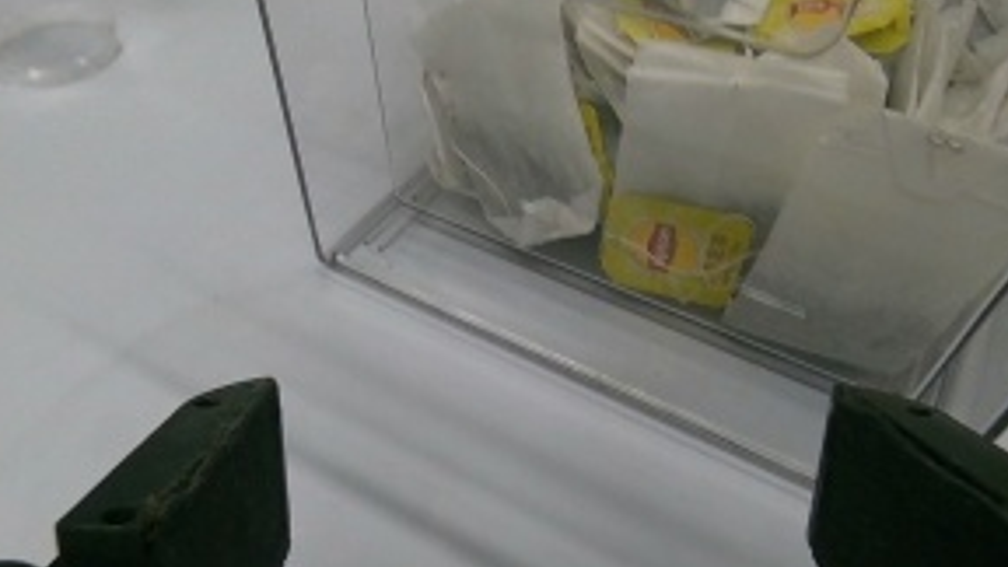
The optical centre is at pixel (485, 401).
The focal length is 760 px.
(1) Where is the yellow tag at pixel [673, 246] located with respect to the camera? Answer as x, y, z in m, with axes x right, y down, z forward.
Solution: [0.042, -0.034, 0.169]
